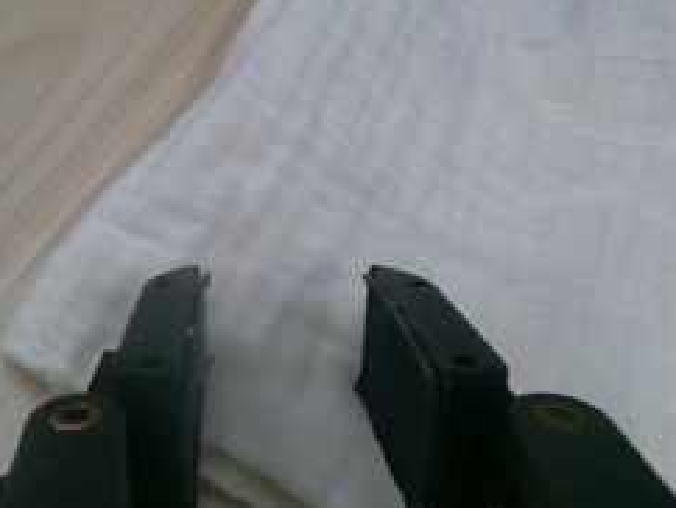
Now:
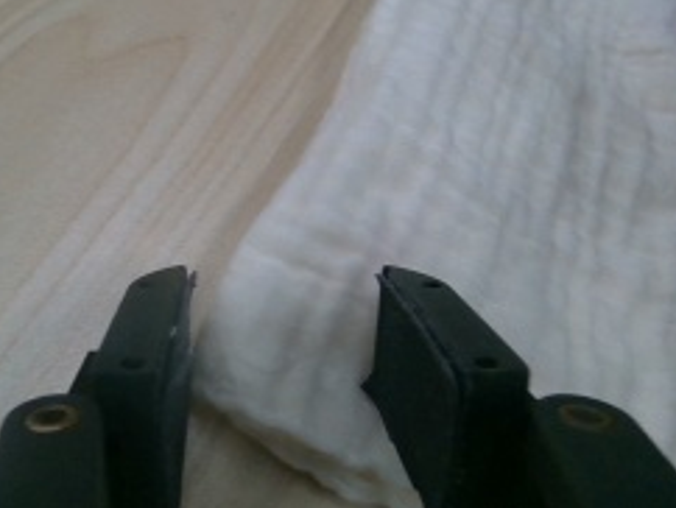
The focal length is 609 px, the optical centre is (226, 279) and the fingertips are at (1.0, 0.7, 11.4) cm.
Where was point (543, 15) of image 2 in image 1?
[432, 4]
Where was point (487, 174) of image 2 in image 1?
[356, 155]
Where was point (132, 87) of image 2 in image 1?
[21, 82]
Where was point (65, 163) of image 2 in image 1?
out of view
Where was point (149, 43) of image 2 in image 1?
[43, 39]
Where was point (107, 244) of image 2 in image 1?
out of view
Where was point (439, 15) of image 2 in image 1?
out of view
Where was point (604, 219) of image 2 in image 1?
[479, 201]
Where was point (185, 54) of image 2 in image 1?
[79, 50]
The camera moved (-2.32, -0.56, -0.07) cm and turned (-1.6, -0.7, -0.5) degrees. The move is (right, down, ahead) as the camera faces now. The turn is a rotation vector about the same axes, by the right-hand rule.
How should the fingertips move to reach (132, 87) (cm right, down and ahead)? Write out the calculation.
Match in image 1: (21, 82)
Lens distortion: small
Corrected for the turn = (21, 82) rotated by (1.6, 0.7, 0.5) degrees = (29, 62)
Shift in x = 29 - 132 = -103 px
Pixels from centre = 29 - 226 = -197 px
Depth = (focal length · move right - pixels from centre · move ahead) / shift = (609 · (-2.32) - (-197) · (-0.07)) / (-103) = (-1412.88 - 13.79) / (-103) = -1426.67 / (-103) = 13.9 cm
Right of the camera = (x - centre x) · depth / focal length = (132 - 226) · 13.9 / 609 = -2.1 cm
Down from the camera = (y - centre y) · depth / focal length = (87 - 279) · 13.9 / 609 = -4.4 cm
Offset = (right, down, depth) - fingertips = (-2.1, -4.4, 13.9) - (1.0, 0.7, 11.4) = (-3.1, -5.1, 2.5) cm
Between the fingers? no
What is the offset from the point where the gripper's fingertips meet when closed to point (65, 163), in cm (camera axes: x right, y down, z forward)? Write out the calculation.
Match in image 1: out of view, so can't triangulate
Estimated depth ≈ 12.6 cm
Right of the camera = (x - centre x) · depth / focal length = (65 - 226) · 12.6 / 609 = -3.3 cm
Down from the camera = (y - centre y) · depth / focal length = (163 - 279) · 12.6 / 609 = -2.4 cm
Offset = (right, down, depth) - fingertips = (-3.3, -2.4, 12.6) - (1.0, 0.7, 11.4) = (-4.3, -3.1, 1.2) cm
Between the fingers? no
